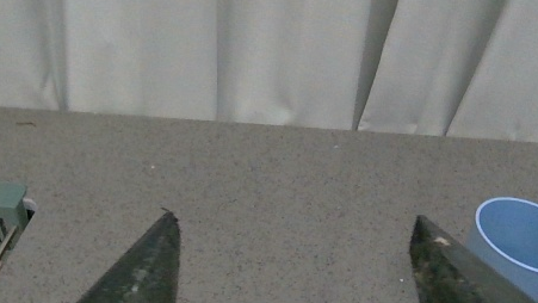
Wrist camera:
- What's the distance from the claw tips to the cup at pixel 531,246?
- Approximately 37.4 cm.
